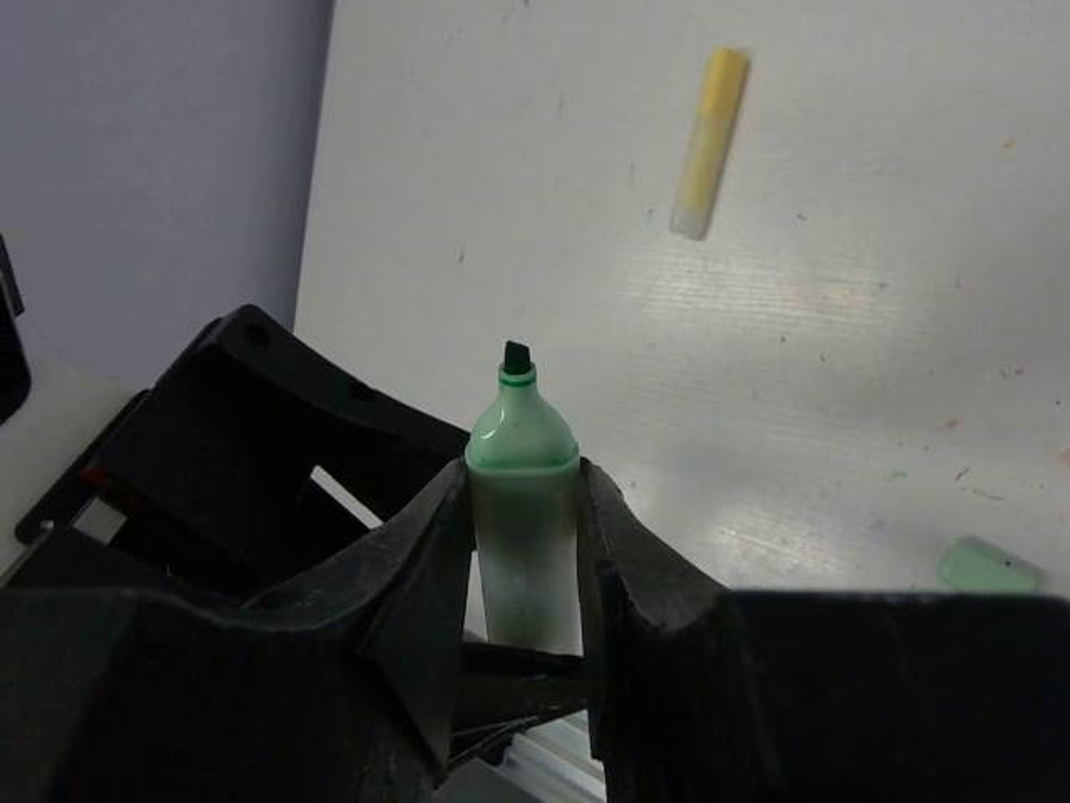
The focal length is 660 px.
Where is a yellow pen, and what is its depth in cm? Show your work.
Location: (726, 74)
Edges: (685, 237), (732, 50)
Size in pixels = √((732 − 685)² + (237 − 50)²) = 193 px
Real size ≈ 11.7 cm
Depth = focal length × real size ÷ size in pixels = 660 × 11.7 ÷ 193 = 40.0 cm
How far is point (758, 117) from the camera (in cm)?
41.7
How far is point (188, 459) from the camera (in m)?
0.17
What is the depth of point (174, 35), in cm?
58.8
